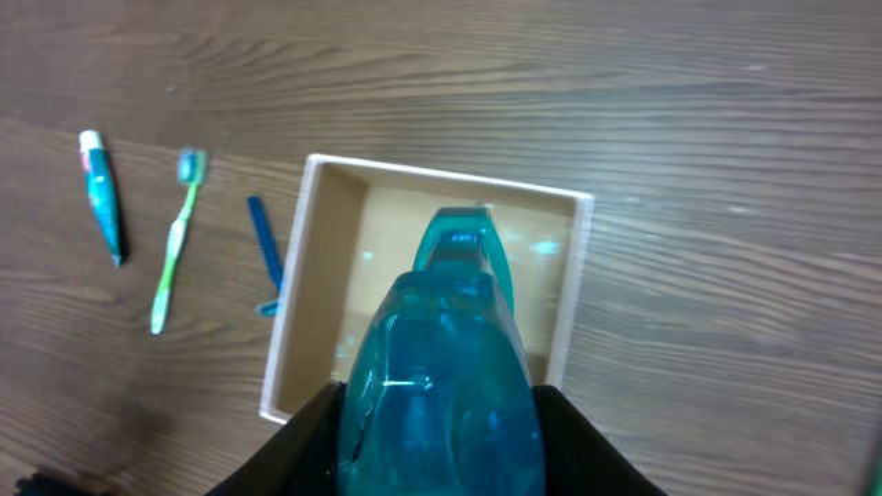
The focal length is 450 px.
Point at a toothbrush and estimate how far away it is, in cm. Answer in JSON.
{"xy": [195, 157], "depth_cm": 43.8}
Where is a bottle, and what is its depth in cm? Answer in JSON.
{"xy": [438, 438], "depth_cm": 7.3}
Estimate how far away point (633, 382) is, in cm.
34.8
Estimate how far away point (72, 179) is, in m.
0.488
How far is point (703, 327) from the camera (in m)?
0.339
